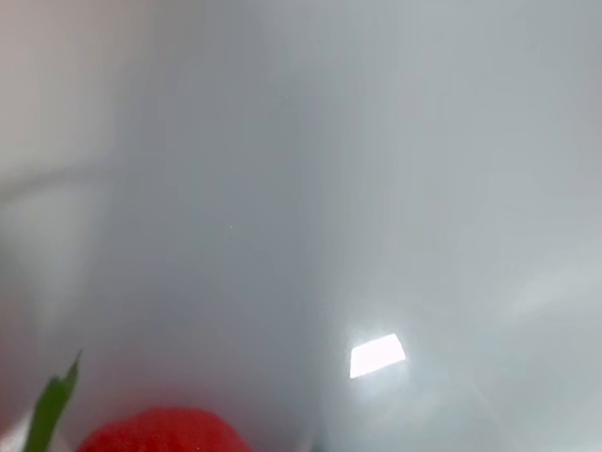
1. If you stretched a string from the spot at (284, 31) straight to the spot at (201, 437), how long would it be? Don't use digits.
six centimetres
2. If I'm looking through this camera, how far away is the spot at (284, 31)? Don't use digits.
eight centimetres
3. Estimate the camera's range to the spot at (201, 437). Don't use digits.
eight centimetres
4. Determine the distance from the spot at (231, 39) to the spot at (429, 414). Don't use digits.
seven centimetres
5. If I'm looking through this camera, how far away is the spot at (231, 39)? Don't use digits.
eight centimetres
6. how far the spot at (134, 340) from the spot at (63, 86)
Don't use digits.
four centimetres
7. I want to know how far the spot at (63, 86) is from the camera. Don't use digits.
eight centimetres
8. the depth at the spot at (272, 343)? Don't use digits.
ten centimetres
